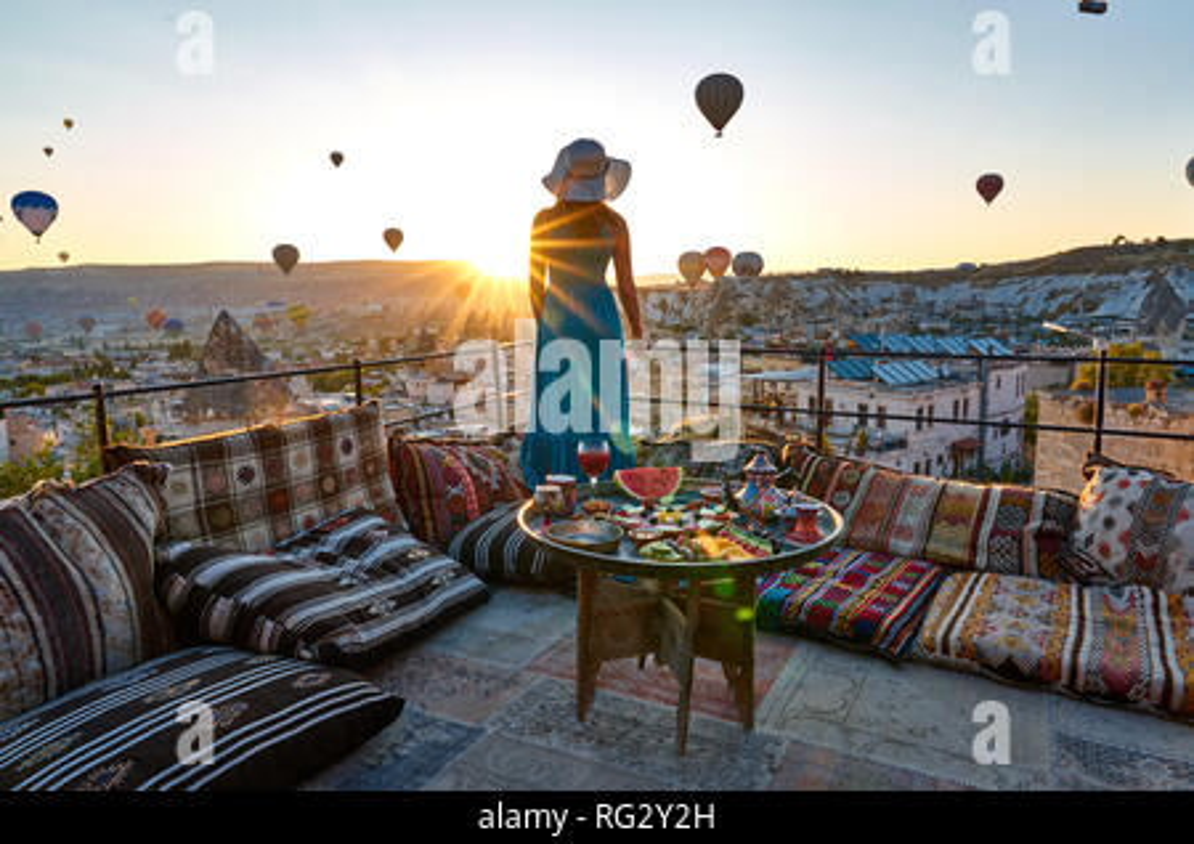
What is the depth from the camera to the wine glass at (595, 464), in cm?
222.1
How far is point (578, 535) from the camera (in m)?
1.917
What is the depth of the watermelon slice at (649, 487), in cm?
231.1
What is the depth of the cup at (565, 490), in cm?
216.2
